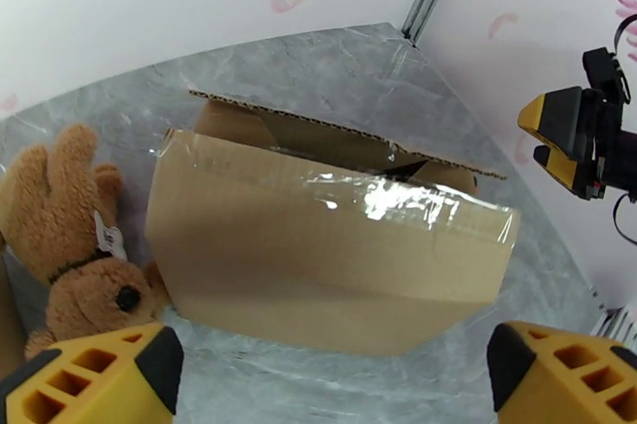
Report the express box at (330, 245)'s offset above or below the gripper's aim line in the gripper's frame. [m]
down: 0.045 m

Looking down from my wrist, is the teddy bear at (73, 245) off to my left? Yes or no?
yes

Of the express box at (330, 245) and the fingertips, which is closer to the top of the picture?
the express box at (330, 245)

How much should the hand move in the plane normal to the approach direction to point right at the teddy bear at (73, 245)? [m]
left: 0.221 m, then down: 0.079 m

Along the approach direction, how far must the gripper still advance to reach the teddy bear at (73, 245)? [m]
about 0.120 m

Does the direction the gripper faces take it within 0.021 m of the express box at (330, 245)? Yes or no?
no

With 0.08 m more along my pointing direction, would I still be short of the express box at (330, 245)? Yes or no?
yes

